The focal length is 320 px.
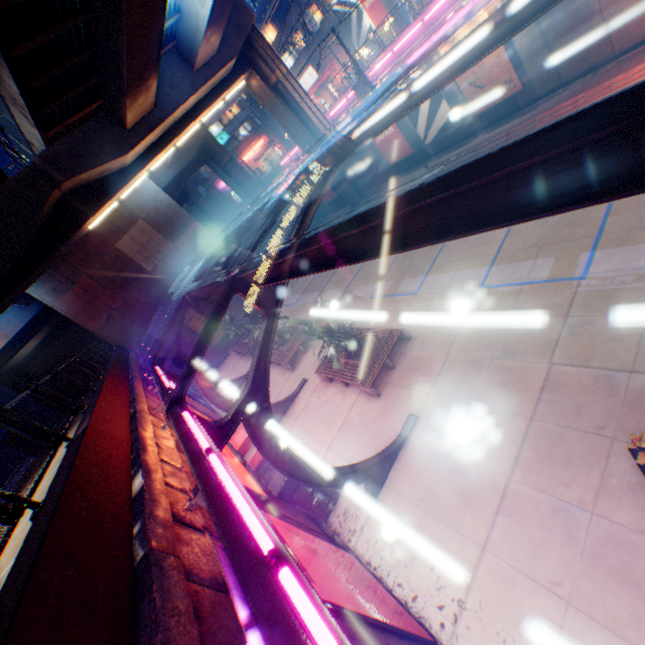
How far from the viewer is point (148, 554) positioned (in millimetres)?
3166

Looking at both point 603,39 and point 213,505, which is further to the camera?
point 603,39

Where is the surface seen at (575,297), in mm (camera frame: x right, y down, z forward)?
(6803, -663, 8656)

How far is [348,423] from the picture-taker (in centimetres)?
1186

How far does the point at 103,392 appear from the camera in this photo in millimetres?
8734

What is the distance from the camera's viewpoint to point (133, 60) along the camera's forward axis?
500 inches

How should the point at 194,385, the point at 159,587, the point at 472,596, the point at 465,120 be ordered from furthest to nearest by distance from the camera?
1. the point at 194,385
2. the point at 465,120
3. the point at 472,596
4. the point at 159,587

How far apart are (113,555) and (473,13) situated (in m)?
10.5

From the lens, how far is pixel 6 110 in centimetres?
1378

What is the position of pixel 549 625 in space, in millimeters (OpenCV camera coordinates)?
(3760, 5011, 5336)

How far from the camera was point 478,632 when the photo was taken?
589 centimetres

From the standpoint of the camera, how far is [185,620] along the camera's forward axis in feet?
8.63

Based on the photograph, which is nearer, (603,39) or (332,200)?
(603,39)

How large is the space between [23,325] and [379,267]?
90.7 feet

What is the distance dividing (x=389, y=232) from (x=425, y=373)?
27.6 ft

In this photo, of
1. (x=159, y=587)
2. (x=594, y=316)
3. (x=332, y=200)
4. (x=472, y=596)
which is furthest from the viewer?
(x=332, y=200)

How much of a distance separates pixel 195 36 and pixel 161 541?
2195cm

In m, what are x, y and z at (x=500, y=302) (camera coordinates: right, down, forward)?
(5.73, -0.63, 10.38)

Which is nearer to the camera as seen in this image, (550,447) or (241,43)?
(550,447)

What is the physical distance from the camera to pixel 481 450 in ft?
25.9

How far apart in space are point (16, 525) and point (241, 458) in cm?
818

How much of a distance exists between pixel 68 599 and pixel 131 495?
7.21 feet

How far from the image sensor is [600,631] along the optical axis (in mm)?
4941
